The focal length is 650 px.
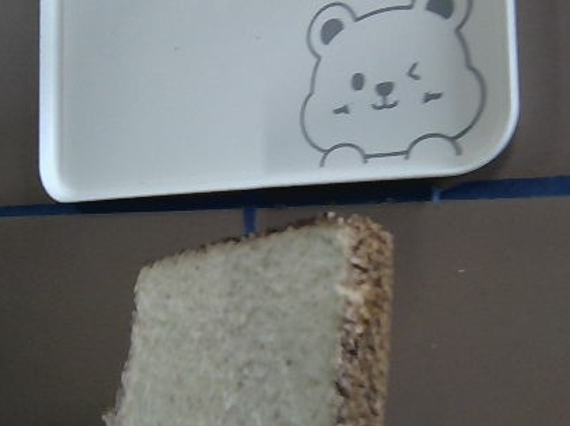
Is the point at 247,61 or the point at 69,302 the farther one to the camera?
the point at 69,302

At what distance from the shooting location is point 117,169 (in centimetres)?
49.5

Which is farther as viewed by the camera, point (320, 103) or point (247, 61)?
point (247, 61)

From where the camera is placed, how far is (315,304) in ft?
0.534

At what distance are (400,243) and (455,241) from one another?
0.031 meters

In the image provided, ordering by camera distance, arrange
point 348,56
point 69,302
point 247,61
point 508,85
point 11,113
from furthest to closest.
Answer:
point 11,113
point 69,302
point 247,61
point 348,56
point 508,85

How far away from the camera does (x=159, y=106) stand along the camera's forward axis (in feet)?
1.554

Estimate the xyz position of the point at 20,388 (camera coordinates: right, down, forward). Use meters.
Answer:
(-0.225, 0.150, 0.549)

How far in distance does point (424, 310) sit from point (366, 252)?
7.89 inches

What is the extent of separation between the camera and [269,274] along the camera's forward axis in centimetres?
18.0

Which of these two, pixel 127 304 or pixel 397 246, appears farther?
pixel 127 304

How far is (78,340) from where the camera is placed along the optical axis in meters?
0.511

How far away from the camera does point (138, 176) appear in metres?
0.481

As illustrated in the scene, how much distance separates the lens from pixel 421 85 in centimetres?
35.9

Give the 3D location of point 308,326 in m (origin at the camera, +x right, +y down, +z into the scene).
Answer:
(0.006, 0.029, 0.162)

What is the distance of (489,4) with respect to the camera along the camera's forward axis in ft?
1.114

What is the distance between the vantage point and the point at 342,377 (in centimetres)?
15.1

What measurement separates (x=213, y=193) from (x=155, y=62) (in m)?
0.115

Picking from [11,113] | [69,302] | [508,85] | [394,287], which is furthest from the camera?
[11,113]

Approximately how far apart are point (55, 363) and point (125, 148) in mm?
187

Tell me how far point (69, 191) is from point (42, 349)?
0.134 meters

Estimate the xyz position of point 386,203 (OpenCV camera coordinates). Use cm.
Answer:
(5.7, -0.6, 36.7)

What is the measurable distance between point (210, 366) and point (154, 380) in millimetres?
31
